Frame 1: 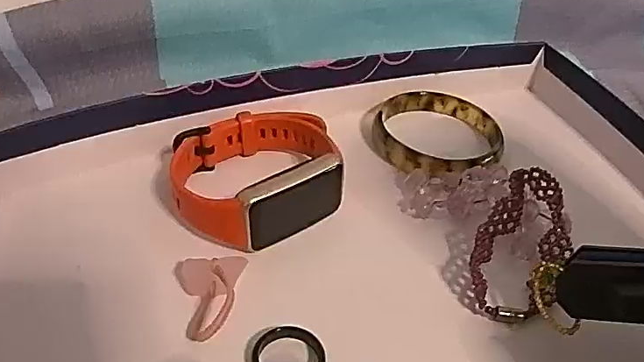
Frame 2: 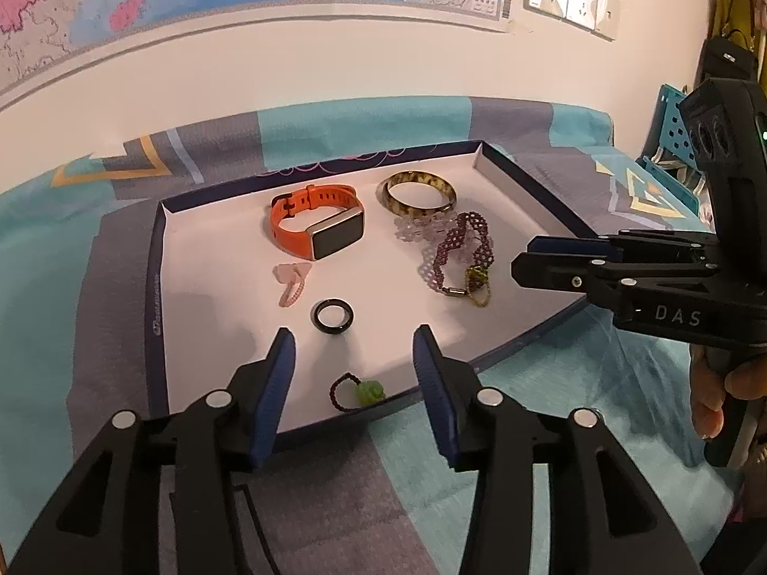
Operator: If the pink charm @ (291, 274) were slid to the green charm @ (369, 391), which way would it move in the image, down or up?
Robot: Down
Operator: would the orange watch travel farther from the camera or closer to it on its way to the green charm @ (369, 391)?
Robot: Closer
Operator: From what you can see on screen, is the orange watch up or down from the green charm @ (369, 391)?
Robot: Up
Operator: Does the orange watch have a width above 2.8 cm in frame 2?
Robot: Yes
